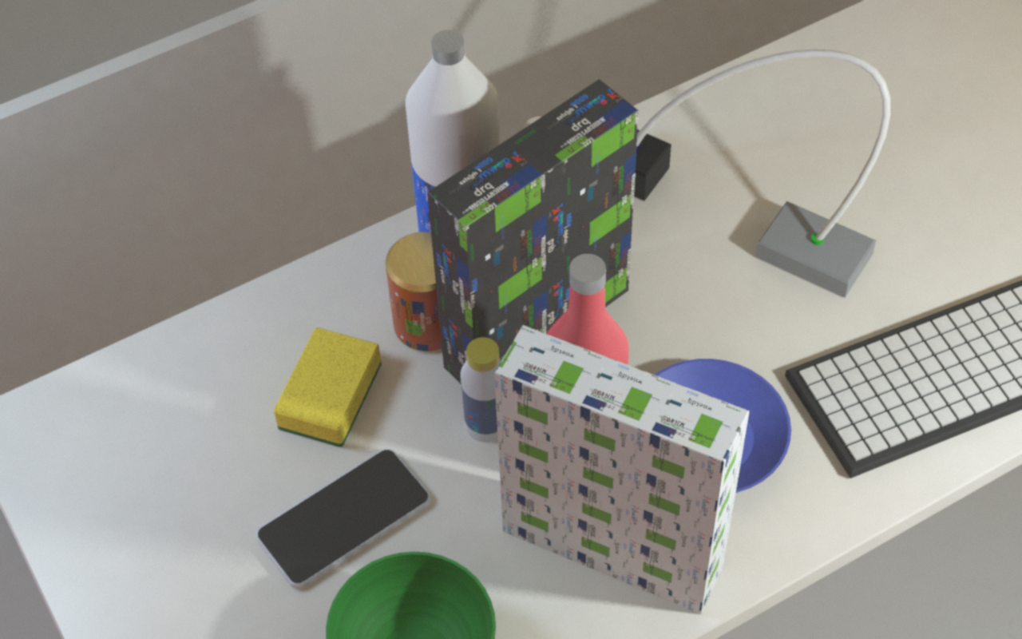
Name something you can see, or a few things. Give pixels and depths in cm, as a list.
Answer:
- bottle (481, 390): 159.5 cm
- can (413, 292): 164.8 cm

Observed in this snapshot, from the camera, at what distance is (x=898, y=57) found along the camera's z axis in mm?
1960

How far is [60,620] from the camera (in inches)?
61.61

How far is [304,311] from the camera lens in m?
1.766

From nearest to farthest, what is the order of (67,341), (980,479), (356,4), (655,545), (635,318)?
(655,545), (980,479), (635,318), (356,4), (67,341)

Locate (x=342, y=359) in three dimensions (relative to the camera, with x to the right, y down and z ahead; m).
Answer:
(-0.166, 0.040, 1.687)

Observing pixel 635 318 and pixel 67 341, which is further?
pixel 67 341

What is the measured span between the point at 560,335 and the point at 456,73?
0.274 metres

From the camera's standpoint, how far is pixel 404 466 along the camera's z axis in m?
1.644

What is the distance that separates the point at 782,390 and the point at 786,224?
0.633ft

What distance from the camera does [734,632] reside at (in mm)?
2217

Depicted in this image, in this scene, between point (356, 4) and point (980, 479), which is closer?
point (980, 479)

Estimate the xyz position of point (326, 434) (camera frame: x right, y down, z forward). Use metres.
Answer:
(-0.179, 0.111, 1.654)

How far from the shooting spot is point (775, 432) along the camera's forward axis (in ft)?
5.406

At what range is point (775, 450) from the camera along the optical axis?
64.29 inches

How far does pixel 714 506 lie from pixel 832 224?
0.460 metres

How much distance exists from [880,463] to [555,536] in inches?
12.81

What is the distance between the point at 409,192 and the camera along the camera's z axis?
2.231m
